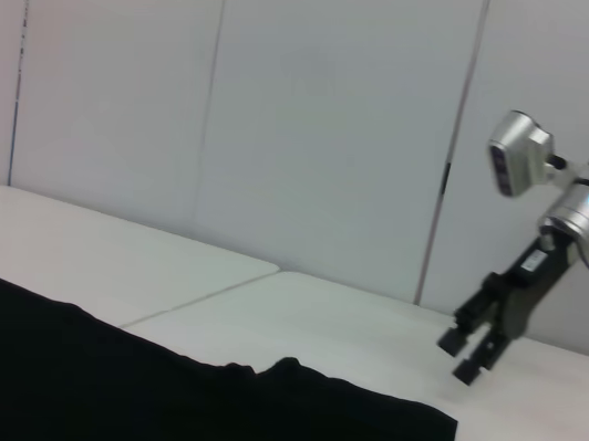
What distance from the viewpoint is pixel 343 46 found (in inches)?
35.53

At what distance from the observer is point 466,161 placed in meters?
0.855

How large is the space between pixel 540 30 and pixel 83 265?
606 mm

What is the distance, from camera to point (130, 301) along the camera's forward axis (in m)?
0.719

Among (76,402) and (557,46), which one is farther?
(557,46)

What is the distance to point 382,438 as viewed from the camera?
50.3 cm

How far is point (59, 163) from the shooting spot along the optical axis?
112.7 centimetres

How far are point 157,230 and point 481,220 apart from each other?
49.0cm

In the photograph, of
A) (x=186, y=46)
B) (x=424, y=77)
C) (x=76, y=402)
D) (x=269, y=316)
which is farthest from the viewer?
(x=186, y=46)

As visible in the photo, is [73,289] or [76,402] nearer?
[76,402]

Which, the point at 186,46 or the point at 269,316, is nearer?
the point at 269,316

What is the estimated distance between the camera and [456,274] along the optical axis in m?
0.879

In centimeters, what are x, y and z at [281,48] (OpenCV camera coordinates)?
(-1.8, -24.0, 93.9)

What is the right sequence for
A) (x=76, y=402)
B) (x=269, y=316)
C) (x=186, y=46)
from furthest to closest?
(x=186, y=46) > (x=269, y=316) > (x=76, y=402)

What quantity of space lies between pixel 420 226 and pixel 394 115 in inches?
5.84

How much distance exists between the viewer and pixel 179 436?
463mm

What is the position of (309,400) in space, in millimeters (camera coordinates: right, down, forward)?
(12, 145, 541)

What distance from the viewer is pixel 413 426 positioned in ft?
1.735

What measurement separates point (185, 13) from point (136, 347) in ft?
1.908

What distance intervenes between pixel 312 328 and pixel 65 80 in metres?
0.636

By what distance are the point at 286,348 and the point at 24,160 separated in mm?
706

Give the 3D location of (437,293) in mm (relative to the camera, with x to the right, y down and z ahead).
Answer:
(187, 96, 892)

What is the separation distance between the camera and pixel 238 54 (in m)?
0.967
